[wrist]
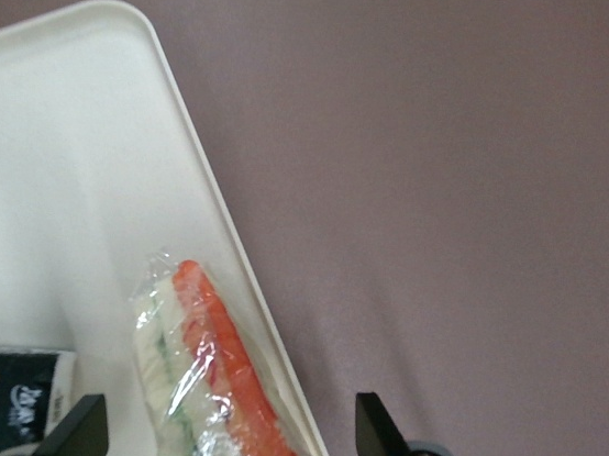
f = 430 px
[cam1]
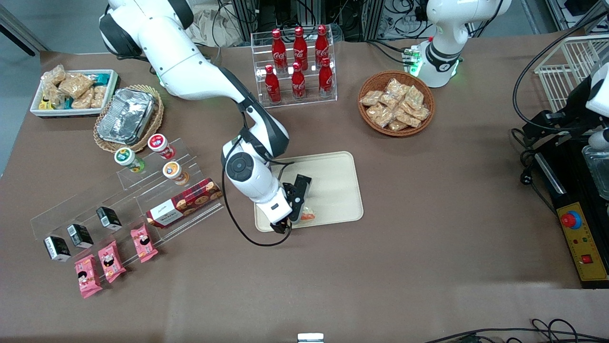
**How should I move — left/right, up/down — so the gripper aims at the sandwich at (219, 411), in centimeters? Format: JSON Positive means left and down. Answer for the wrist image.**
{"left_cm": 1.1, "down_cm": 2.8}

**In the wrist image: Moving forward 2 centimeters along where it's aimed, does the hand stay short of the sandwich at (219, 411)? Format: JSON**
{"answer": true}

